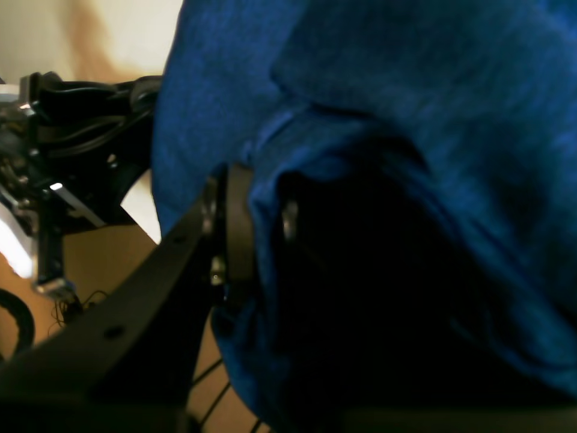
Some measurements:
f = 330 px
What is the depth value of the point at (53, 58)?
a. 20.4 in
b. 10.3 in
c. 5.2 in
b
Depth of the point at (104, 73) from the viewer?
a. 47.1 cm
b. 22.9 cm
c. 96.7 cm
b
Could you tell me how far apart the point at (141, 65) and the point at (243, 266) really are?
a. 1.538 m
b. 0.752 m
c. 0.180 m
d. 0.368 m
c
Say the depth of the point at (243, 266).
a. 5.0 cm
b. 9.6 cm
b
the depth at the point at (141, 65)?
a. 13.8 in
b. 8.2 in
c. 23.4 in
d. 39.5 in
b
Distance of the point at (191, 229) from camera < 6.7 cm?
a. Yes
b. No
b
